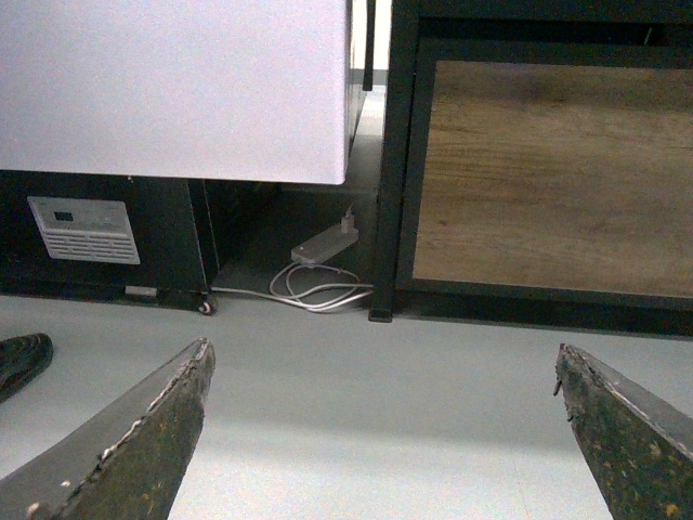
Q: Of the surface at x=656, y=134 and the surface at x=519, y=270, which one is farther from the camera?
A: surface at x=519, y=270
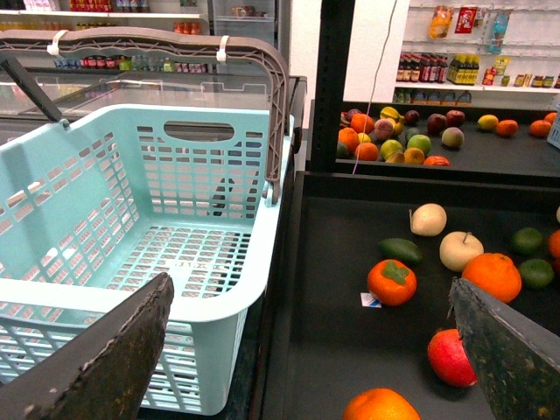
Q: Of the pale blue basket at x=176, y=227 and the surface at x=87, y=235, which one is farther from the camera?
A: pale blue basket at x=176, y=227
